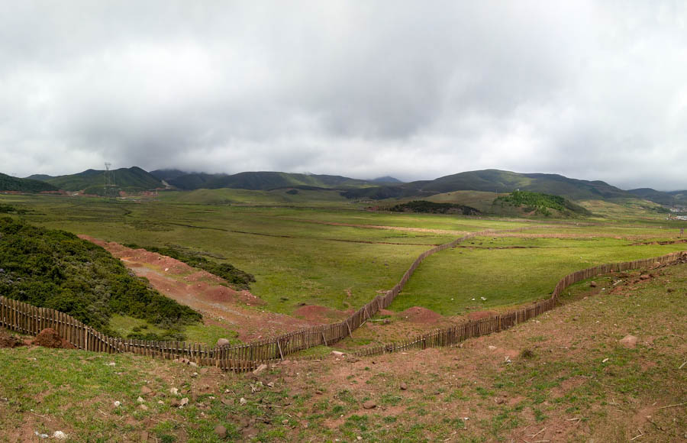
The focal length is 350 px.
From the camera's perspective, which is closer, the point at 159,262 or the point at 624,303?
the point at 624,303

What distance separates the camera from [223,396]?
15.4 meters

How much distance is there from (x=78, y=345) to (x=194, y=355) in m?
5.25

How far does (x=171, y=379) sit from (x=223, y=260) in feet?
134

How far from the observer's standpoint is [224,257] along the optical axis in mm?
57656

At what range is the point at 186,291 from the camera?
3562 centimetres

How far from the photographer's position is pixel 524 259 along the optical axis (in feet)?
198

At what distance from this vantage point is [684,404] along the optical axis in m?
11.6

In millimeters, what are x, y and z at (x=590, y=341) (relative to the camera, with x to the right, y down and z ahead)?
(13567, 6605, 19438)

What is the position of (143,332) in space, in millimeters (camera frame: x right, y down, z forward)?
(-13407, 7431, 23672)

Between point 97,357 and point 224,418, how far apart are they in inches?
270

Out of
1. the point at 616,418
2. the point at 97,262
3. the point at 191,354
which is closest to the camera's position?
the point at 616,418

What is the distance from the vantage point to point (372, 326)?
30.2 meters

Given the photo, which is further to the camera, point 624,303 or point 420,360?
point 624,303

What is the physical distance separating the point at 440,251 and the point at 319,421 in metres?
58.5

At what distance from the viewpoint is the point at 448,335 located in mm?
23297

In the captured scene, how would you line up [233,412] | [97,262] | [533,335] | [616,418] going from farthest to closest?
[97,262] → [533,335] → [233,412] → [616,418]

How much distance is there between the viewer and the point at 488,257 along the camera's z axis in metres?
63.2

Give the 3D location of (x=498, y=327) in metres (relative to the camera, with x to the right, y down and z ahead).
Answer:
(11.07, 7.54, 25.22)

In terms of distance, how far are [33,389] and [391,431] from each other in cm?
1227

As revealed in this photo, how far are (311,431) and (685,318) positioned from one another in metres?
21.7

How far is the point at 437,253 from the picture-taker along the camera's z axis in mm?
67312

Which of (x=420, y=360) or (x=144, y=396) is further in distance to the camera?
(x=420, y=360)
